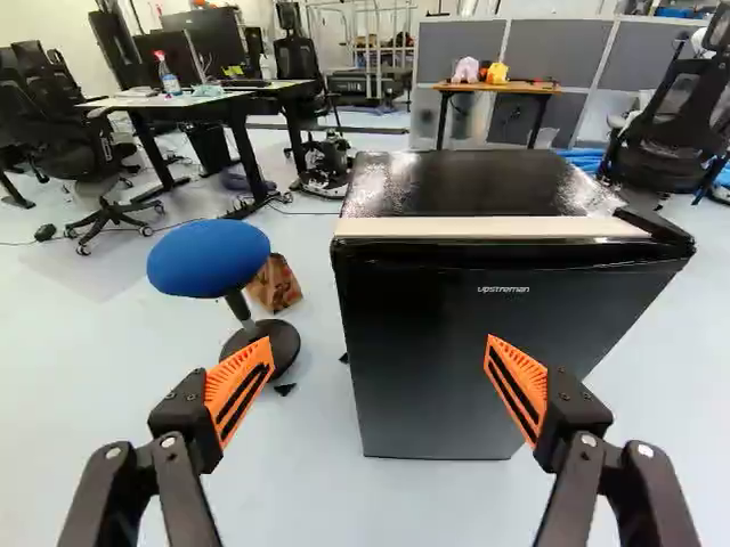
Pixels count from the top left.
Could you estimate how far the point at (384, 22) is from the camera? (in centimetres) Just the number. 483.9
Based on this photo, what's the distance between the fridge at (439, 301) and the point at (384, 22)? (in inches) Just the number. 257.1
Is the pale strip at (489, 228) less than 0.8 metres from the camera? Yes
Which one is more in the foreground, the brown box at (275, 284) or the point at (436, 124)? brown box at (275, 284)
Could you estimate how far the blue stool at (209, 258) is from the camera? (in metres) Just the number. 0.685
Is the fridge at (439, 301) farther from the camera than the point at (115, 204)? No
